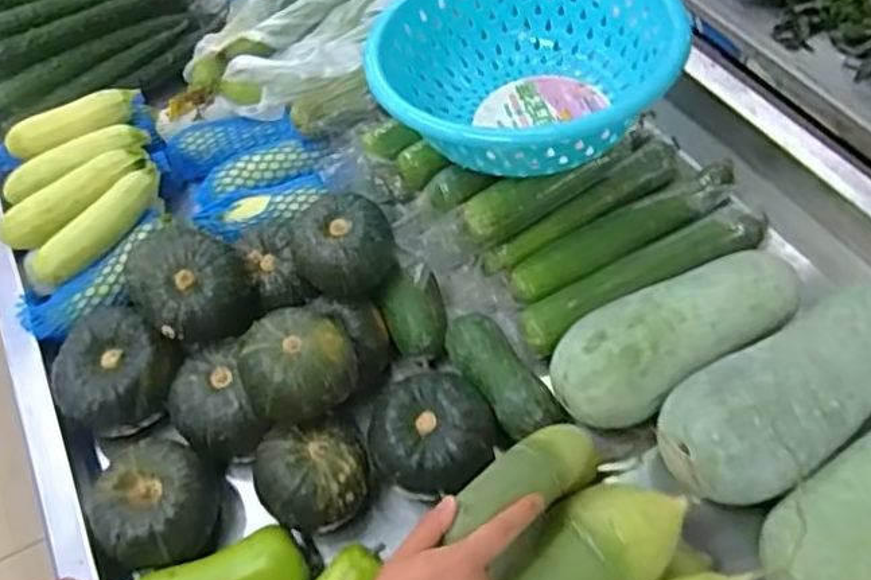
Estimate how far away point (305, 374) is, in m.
0.683
